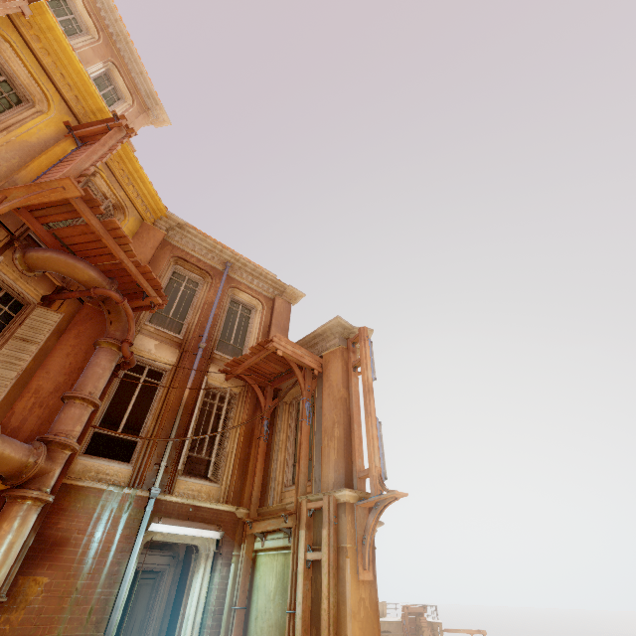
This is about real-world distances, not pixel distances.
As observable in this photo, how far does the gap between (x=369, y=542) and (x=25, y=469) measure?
20.4ft

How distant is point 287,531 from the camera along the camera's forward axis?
7.08 m

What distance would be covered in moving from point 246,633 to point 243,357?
20.5ft

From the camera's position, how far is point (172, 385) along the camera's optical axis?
8.92m

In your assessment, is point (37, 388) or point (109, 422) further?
point (109, 422)

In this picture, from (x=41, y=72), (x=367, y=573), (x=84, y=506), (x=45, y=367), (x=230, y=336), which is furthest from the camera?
(x=230, y=336)

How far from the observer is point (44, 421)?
653cm

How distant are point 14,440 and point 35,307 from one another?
320 centimetres

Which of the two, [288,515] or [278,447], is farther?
[278,447]

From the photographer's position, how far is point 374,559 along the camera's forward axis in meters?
6.11

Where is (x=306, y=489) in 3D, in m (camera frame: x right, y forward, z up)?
(-0.27, 7.38, -3.98)

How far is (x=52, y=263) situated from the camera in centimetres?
682

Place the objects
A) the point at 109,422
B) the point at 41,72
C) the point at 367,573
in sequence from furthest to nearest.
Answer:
1. the point at 109,422
2. the point at 41,72
3. the point at 367,573

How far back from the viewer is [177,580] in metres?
8.59

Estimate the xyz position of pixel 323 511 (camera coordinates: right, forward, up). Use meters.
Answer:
(0.11, 6.45, -3.92)

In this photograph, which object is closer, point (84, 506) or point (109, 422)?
point (84, 506)

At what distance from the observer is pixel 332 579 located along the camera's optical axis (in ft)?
18.7

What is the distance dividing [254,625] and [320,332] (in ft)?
22.6

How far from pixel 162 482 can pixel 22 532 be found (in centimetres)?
260

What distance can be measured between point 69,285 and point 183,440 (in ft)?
15.9

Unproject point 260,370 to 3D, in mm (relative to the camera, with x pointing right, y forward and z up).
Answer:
(-1802, 10031, -1646)

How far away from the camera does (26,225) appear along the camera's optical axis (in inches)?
273

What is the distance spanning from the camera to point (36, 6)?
721cm
